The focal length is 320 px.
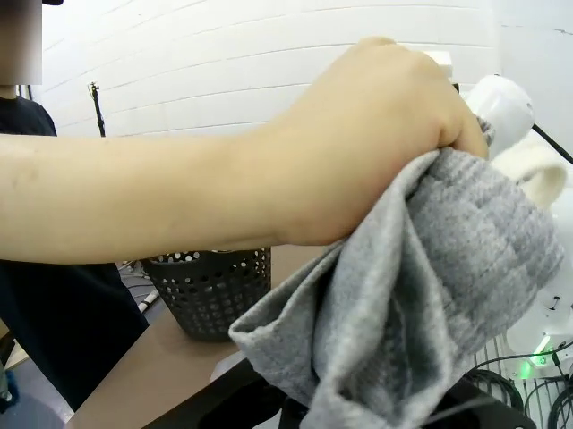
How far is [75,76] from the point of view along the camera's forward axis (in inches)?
75.74

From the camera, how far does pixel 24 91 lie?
214.8 cm

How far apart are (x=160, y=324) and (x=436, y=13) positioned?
5.420 ft

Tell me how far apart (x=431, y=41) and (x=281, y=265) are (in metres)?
1.297

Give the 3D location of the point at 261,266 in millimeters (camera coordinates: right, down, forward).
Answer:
(-40, 80, 536)

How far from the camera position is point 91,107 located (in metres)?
2.011

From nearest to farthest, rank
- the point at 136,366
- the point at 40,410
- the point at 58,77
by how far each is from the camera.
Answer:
the point at 136,366, the point at 40,410, the point at 58,77

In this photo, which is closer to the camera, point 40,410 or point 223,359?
point 223,359

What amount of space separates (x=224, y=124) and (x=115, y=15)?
1105mm

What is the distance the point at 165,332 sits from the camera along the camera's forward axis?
23.15 inches

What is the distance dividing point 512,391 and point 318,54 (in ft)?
5.145

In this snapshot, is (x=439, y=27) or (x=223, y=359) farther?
(x=439, y=27)

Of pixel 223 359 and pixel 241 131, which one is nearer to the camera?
pixel 223 359

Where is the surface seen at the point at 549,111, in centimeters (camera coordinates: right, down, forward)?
(133.3, -54.6, 118.3)

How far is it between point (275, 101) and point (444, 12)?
993mm

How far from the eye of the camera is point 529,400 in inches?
17.66

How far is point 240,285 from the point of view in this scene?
50.5 cm

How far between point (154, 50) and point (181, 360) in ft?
5.988

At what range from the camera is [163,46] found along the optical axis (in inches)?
64.70

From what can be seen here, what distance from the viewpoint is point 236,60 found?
158.7 centimetres

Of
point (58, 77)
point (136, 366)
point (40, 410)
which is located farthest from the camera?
point (58, 77)

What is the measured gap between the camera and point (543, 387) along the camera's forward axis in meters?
0.461

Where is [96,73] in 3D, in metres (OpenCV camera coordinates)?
(-1.346, -1.031, 1.859)
